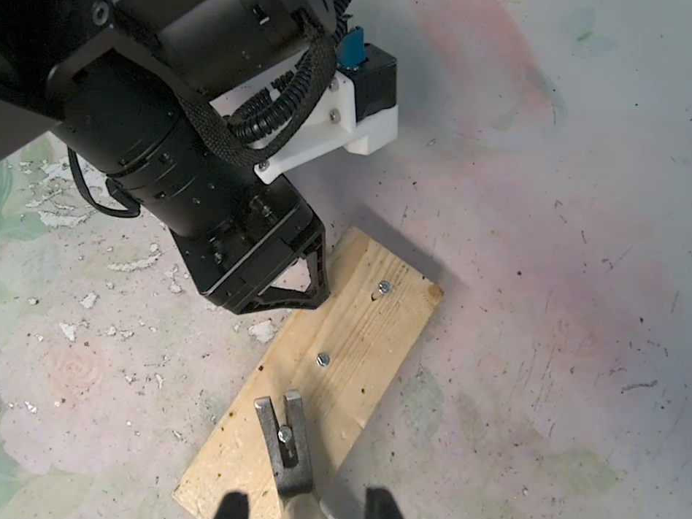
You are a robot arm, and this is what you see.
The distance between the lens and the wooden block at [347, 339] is 335 mm.
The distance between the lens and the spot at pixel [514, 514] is 366 mm.
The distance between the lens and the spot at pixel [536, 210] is 409 mm.
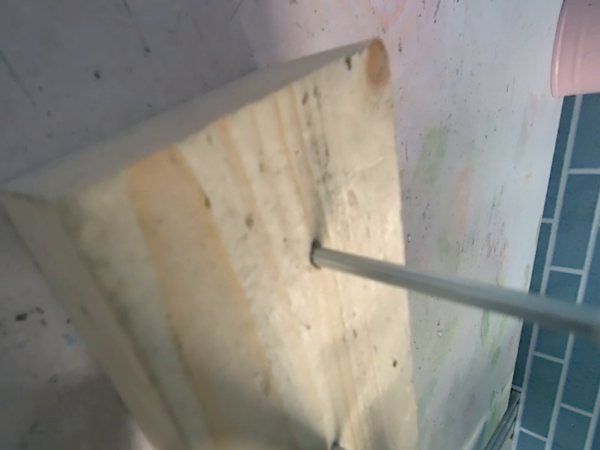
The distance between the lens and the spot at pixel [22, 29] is 64 mm.
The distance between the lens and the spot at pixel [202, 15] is 95 mm.
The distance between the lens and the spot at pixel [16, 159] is 64 mm.
